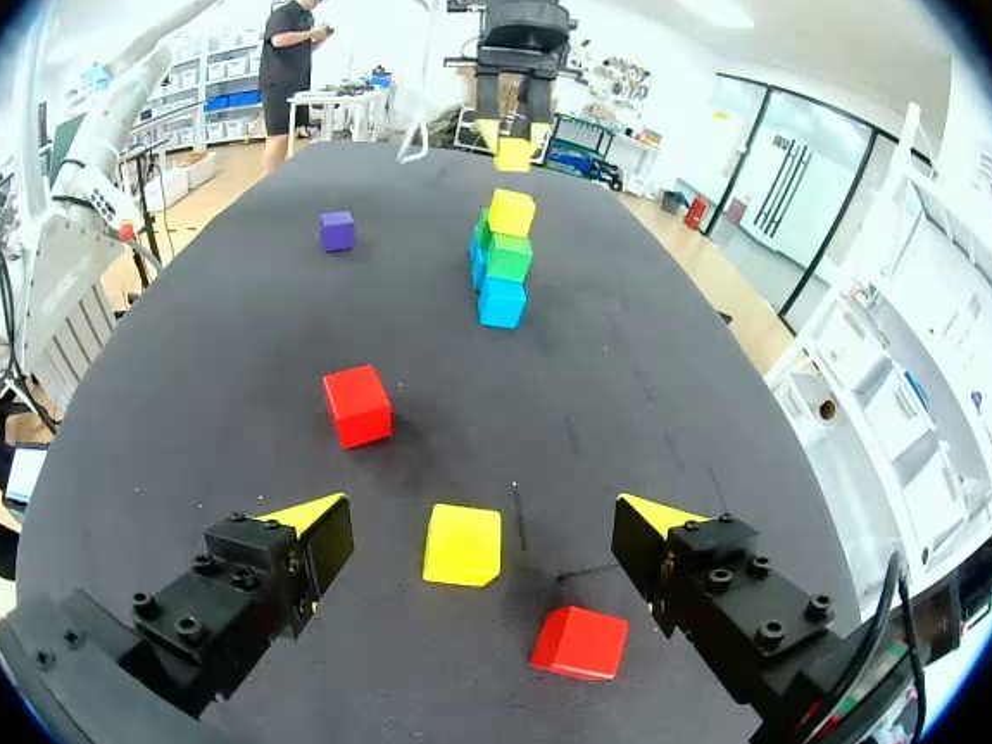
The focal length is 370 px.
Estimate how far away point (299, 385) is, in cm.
20.8
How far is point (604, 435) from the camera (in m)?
0.238
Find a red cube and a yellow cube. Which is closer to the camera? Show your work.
Red cube: pixel (359, 406), depth ≈ 17.5 cm
Yellow cube: pixel (463, 535), depth ≈ 14.2 cm
Compare the depths: 14.2 < 17.5
Answer: yellow cube
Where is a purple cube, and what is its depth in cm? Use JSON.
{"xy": [337, 225], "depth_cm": 30.0}
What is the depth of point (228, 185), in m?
2.089
